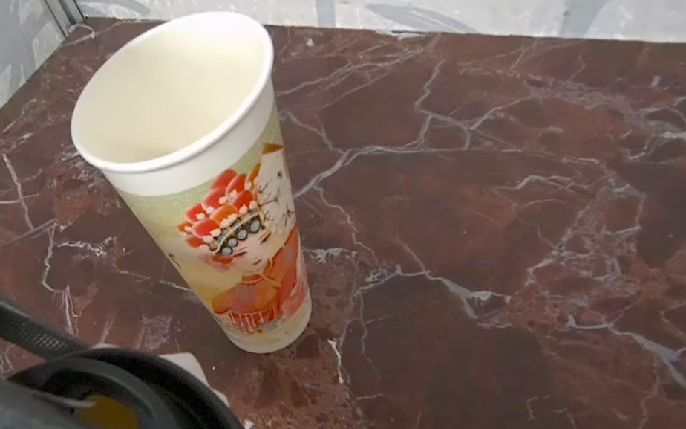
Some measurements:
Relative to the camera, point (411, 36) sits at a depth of 47.6cm.
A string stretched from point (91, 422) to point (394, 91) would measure 37.9cm.
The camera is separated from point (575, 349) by 29.5cm.
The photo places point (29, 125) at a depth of 51.1cm.
